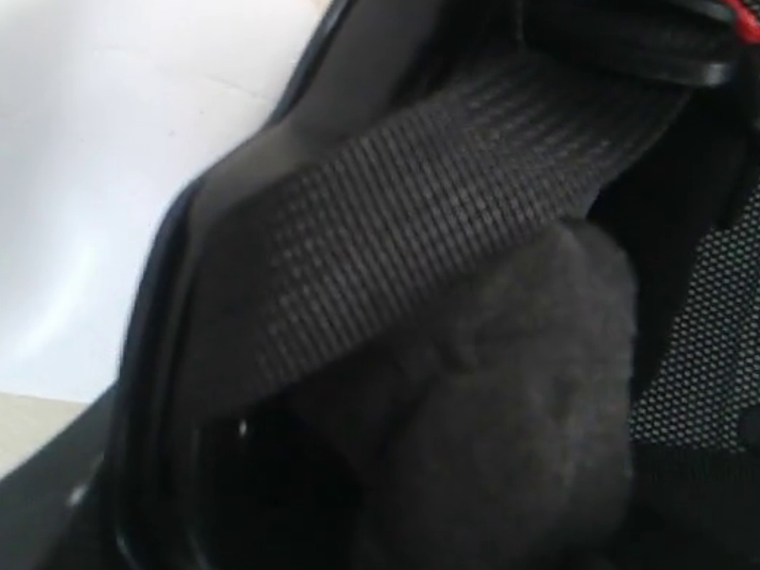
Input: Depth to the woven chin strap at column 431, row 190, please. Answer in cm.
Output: 7.6 cm
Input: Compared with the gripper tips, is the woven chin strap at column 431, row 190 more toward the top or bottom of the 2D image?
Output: top
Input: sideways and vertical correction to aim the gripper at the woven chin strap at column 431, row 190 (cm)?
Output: right: 1.3 cm, up: 4.8 cm
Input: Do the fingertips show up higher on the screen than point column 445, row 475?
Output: yes
